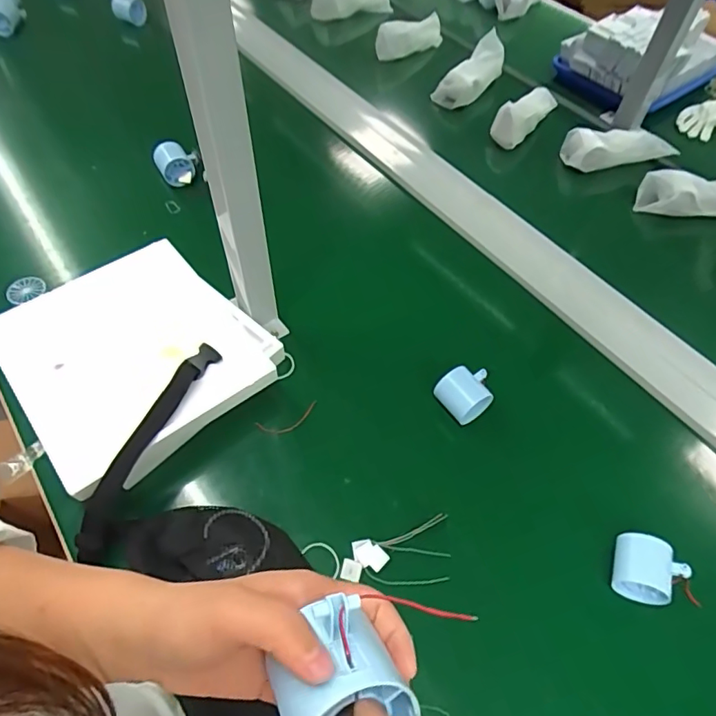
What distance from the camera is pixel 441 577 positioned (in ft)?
1.828

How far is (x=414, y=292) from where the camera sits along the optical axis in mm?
1479

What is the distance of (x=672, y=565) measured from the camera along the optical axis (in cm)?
54.6

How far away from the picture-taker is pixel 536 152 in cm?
112.4

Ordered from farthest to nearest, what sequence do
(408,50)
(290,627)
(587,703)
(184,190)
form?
(408,50)
(184,190)
(587,703)
(290,627)

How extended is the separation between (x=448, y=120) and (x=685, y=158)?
1.734 feet

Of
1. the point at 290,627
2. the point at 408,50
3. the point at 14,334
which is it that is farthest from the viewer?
the point at 408,50

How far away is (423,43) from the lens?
51.27 inches

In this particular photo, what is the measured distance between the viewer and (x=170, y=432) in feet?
1.868

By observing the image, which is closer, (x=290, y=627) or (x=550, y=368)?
(x=290, y=627)

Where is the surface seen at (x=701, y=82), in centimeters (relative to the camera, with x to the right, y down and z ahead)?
(79.3, -63.5, 121.1)

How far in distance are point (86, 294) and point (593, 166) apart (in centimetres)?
92.3

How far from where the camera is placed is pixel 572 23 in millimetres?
1627

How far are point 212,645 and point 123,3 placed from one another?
138.6 centimetres

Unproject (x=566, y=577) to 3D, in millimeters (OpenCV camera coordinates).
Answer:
(246, 258, 620)

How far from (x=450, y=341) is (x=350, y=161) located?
557 mm

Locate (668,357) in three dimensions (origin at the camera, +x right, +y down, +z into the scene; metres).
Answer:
(0.621, -0.001, 1.049)

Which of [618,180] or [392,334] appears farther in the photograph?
[392,334]

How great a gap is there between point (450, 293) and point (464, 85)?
524 millimetres

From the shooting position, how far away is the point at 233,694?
262mm

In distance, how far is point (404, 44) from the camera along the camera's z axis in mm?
1263

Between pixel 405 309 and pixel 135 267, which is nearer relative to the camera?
pixel 135 267

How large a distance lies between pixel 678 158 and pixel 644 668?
92.6 cm
